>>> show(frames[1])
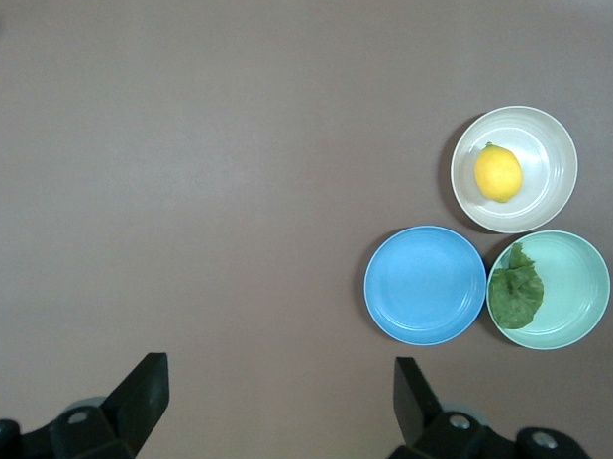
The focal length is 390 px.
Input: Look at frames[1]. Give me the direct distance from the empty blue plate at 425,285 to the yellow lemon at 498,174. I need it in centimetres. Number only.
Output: 20.7
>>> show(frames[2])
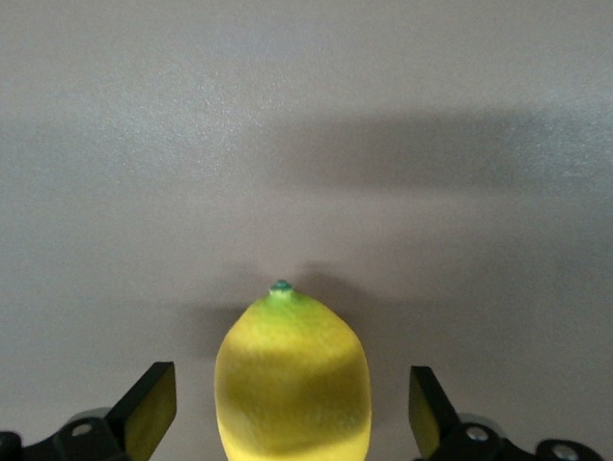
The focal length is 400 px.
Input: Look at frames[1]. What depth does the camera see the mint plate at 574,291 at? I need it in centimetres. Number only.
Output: 63.0
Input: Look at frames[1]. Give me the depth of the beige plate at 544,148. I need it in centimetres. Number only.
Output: 60.5
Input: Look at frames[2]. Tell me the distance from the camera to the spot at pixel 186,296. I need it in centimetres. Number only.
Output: 19.0
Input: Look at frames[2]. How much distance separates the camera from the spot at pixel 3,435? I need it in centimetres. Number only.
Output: 10.2
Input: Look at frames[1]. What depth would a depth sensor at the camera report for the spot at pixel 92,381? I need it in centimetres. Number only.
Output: 67.1
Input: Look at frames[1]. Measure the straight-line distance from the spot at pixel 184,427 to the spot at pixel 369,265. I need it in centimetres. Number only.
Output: 43.8
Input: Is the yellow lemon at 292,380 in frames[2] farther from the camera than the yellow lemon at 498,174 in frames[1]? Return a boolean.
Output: False
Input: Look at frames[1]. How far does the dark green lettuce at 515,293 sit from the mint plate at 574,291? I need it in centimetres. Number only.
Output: 10.2
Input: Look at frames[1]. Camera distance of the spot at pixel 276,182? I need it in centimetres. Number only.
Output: 63.1
